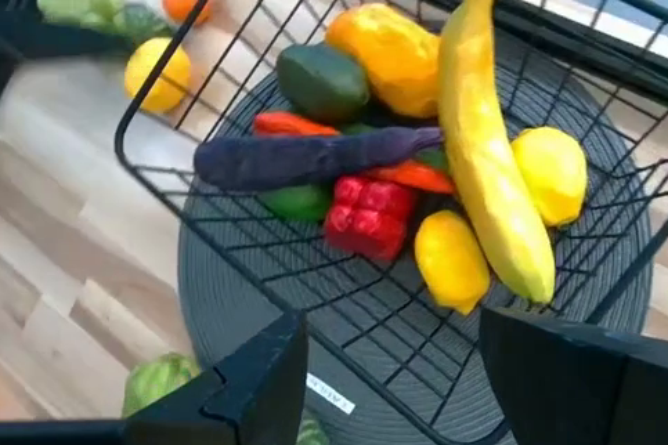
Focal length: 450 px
Looking at this frame, how far are the fingertips from the yellow-orange pepper @ (393,47)?
[A] 0.259 m
[B] 0.161 m
=> A
Move the end effector until it points at the lemon @ (549,156) — how far in each direction, sideways and vertical?
[A] right by 0.113 m and up by 0.011 m
[B] left by 0.113 m and up by 0.011 m
=> A
How much farther forward along the gripper's pointing direction is the carrot @ (408,173) than the fingertips?
[A] 0.419 m
[B] 0.205 m
=> B
wrist cam: the dark purple eggplant @ (252,163) above or below the jaws' center line, how far
=> up by 0.007 m
Side of the carrot @ (408,173) with respect to the end effector: left or right?
[A] left
[B] right
=> B
Does reaching the dark purple eggplant @ (252,163) mean moving the hand left or right?
[A] left
[B] right
=> A
